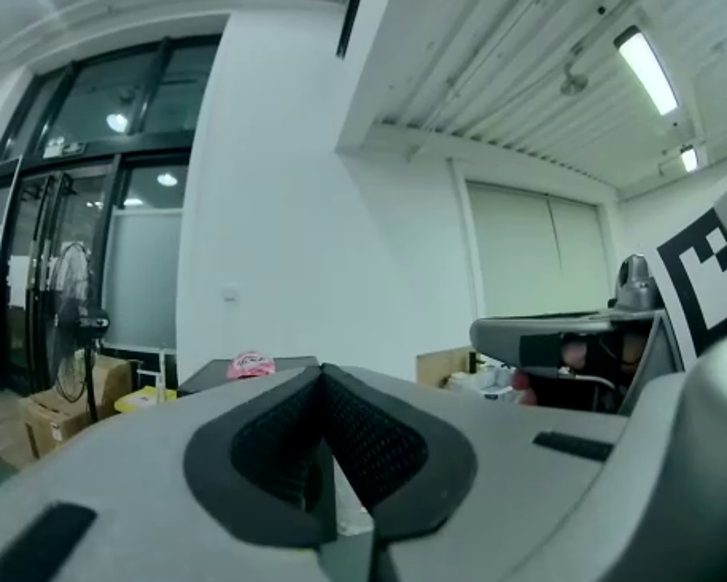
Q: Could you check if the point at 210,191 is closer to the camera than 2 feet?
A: No.
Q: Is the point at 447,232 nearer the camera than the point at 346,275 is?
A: No.
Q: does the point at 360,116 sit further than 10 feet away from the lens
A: No.
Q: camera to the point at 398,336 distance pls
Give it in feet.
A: 6.1 feet.
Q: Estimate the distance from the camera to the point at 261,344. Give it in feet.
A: 5.0 feet.
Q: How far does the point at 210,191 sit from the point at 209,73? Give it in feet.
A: 6.2 feet.
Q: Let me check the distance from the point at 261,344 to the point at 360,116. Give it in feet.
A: 5.6 feet.
